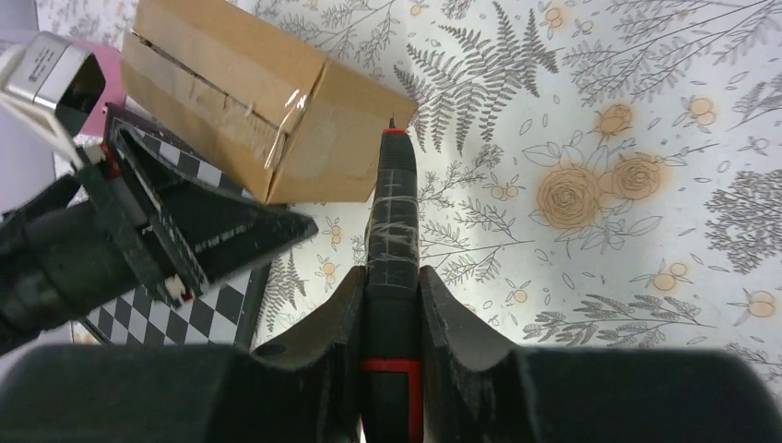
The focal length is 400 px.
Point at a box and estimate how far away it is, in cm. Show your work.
Pixel: (283, 115)
Opposite edges: (218, 166), (289, 34)
Apparent size = √((289 - 218)² + (166 - 34)²) = 150 px
Physical size ≈ 9.3 cm
Depth = focal length × physical size / apparent size = 400 × 9.3 / 150 = 24.8 cm
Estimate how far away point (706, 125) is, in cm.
23.3
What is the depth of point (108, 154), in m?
0.208
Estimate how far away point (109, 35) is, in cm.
53.2
